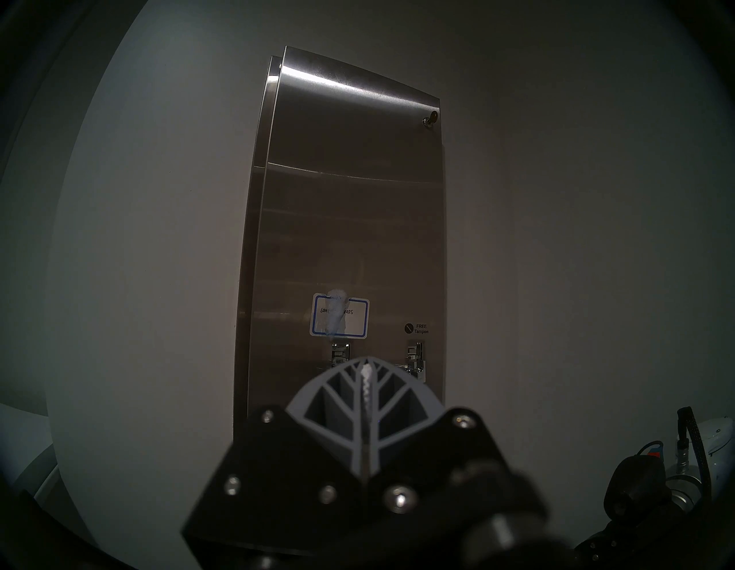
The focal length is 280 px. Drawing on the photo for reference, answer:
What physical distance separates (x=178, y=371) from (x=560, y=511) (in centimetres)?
81.7

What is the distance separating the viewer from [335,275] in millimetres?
402

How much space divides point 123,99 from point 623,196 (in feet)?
2.99

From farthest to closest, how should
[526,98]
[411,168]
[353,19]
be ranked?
[526,98]
[353,19]
[411,168]

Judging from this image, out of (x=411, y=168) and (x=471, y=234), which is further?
(x=471, y=234)

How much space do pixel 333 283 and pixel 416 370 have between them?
193mm

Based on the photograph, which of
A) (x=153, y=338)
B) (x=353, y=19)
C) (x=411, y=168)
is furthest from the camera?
(x=353, y=19)

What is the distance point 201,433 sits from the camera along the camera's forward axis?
36.3 cm

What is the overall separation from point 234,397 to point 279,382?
0.212 ft

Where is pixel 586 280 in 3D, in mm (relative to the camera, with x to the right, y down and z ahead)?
(445, -11, 517)

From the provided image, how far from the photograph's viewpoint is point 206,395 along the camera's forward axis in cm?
37.2

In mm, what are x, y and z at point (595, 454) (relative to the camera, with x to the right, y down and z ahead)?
(475, 347, 475)

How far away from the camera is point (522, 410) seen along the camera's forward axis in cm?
61.3

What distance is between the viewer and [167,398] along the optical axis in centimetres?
35.1

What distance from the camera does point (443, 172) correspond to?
508 millimetres

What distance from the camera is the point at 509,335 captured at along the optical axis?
0.61m

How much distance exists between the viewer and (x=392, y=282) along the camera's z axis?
0.44m

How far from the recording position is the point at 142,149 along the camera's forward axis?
1.190ft

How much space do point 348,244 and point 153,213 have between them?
29.0 centimetres

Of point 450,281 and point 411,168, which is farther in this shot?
point 450,281

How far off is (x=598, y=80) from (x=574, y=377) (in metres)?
0.65

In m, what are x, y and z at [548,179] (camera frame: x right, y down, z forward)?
(0.411, -0.242, 0.584)

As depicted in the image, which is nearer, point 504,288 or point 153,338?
point 153,338
